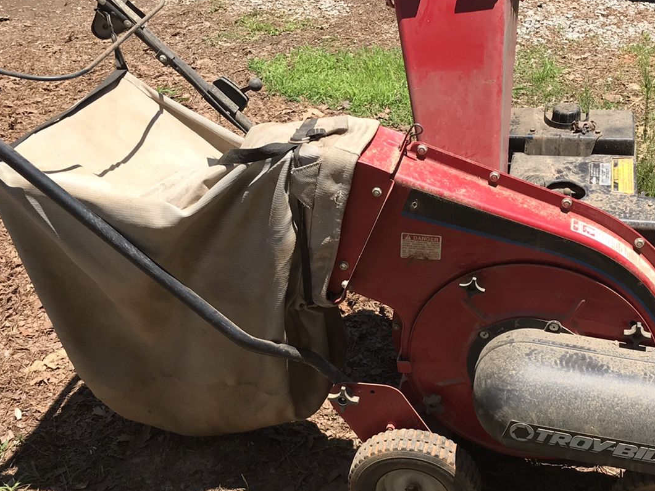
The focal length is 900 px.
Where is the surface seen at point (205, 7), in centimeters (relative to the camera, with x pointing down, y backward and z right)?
(-182, -711, -92)

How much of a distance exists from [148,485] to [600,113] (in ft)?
8.33

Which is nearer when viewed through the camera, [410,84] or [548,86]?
[410,84]

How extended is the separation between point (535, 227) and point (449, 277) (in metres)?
0.34

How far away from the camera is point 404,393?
3.17 m

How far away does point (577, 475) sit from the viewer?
3286mm

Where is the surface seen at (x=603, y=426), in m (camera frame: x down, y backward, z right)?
(0.53, -2.52, 0.80)

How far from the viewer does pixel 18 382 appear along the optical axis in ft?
13.5

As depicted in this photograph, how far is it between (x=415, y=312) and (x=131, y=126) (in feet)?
4.13

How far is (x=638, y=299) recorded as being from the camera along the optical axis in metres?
2.73

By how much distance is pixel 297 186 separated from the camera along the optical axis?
2.77 m

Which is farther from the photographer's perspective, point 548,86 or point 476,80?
point 548,86

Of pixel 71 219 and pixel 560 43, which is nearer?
pixel 71 219

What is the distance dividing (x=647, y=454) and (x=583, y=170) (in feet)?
4.51

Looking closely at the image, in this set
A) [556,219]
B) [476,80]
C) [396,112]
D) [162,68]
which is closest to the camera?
[556,219]

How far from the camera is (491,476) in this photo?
331 cm

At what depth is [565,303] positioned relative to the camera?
2774 millimetres

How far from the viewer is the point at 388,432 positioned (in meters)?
2.99

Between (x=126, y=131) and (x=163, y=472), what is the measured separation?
4.37 feet

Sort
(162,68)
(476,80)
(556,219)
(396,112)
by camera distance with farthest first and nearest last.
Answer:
(162,68), (396,112), (476,80), (556,219)

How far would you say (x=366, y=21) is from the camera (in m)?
6.72

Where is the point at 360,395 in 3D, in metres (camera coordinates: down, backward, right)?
(0.51, -3.06, 0.11)

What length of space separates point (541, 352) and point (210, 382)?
48.1 inches
